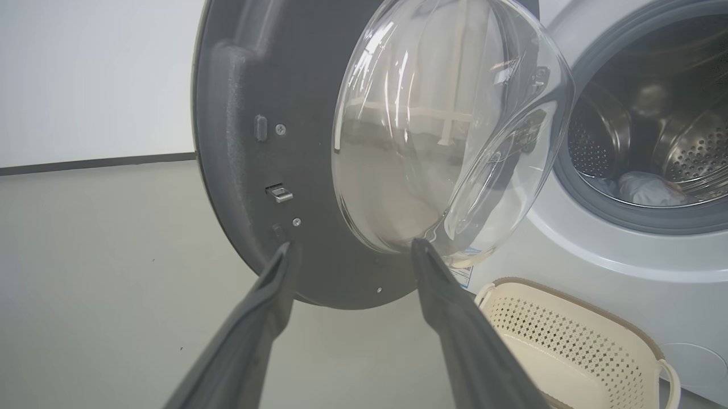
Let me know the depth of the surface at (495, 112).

approx. 24.6 centimeters

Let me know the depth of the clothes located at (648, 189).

approx. 48.8 centimeters

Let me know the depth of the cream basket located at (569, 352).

approx. 52.3 centimeters

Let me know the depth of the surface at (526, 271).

approx. 55.4 centimeters

